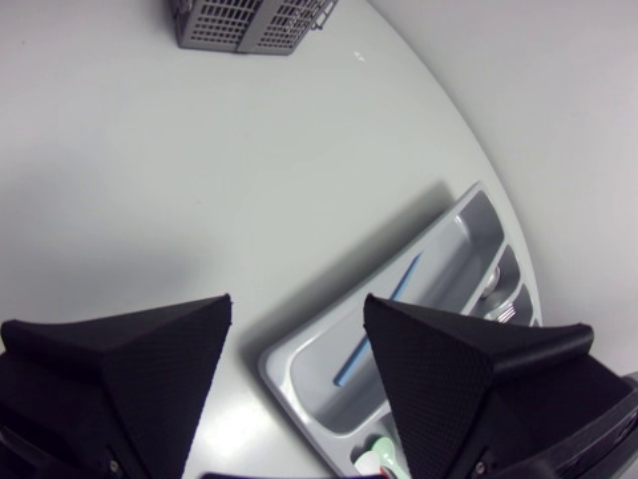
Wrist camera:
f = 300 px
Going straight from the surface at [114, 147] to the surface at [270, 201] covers 0.134 meters.
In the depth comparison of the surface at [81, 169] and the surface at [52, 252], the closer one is the surface at [52, 252].
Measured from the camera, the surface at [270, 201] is 0.243 meters away.
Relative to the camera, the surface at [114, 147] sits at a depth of 0.182 meters.
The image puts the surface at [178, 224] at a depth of 0.196 meters.
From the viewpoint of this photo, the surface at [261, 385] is 0.191 meters away.
